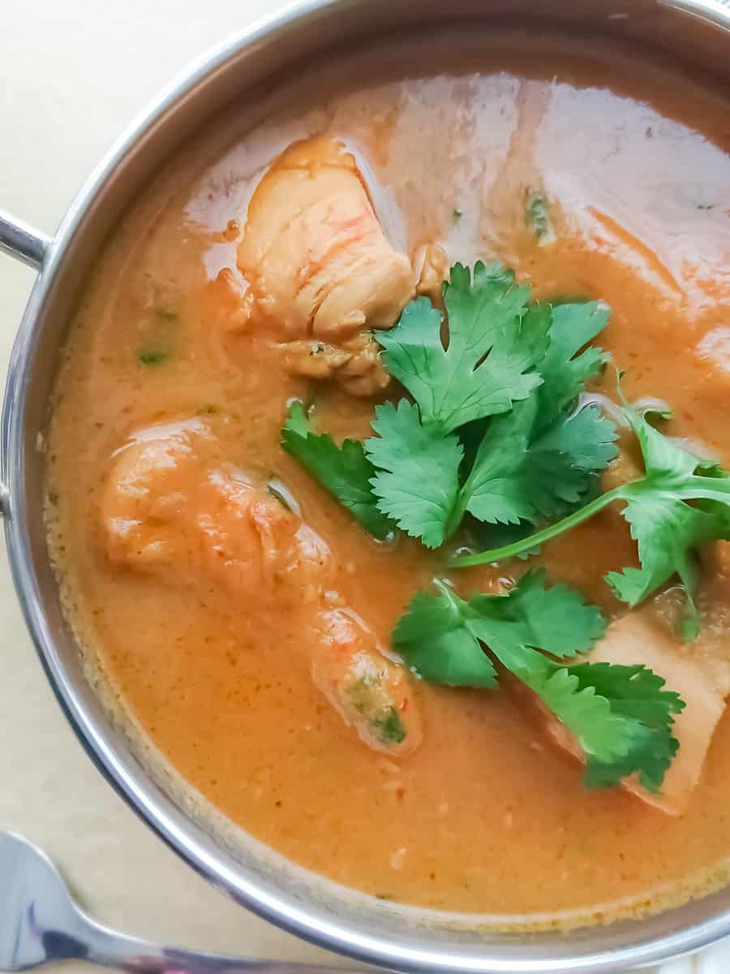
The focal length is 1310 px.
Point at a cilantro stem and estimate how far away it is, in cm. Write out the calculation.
Location: (543, 532)
Opposite edges: (452, 566), (642, 478)
Size in the image = sqrt((642 - 452)**2 + (566 - 478)**2) = 209 px
Physical size ~ 3.3 cm
Depth = focal length * physical size / size in the image = 1310 * 3.3 / 209 = 20.7 cm
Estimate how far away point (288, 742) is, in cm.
21.7
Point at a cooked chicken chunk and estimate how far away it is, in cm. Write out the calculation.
Location: (250, 563)
Opposite edges: (125, 446), (419, 726)
Size in the image = sqrt((419 - 125)**2 + (726 - 446)**2) = 406 px
Physical size ~ 6.6 cm
Depth = focal length * physical size / size in the image = 1310 * 6.6 / 406 = 21.3 cm
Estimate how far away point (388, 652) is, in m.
0.216
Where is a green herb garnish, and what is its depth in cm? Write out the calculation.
Location: (564, 691)
Opposite edges: (417, 595), (676, 745)
Size in the image = sqrt((676 - 417)**2 + (745 - 595)**2) = 299 px
Physical size ~ 4.7 cm
Depth = focal length * physical size / size in the image = 1310 * 4.7 / 299 = 20.6 cm
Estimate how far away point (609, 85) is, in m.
0.224
